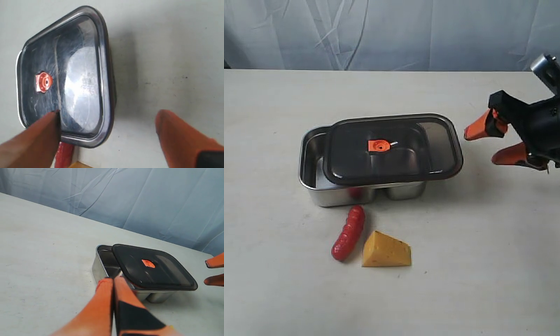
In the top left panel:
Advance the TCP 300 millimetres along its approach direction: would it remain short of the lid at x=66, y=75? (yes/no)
No
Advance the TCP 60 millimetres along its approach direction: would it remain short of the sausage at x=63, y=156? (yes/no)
Yes
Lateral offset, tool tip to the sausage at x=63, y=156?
Around 84 millimetres left.
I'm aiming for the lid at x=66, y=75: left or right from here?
Confirmed: left.
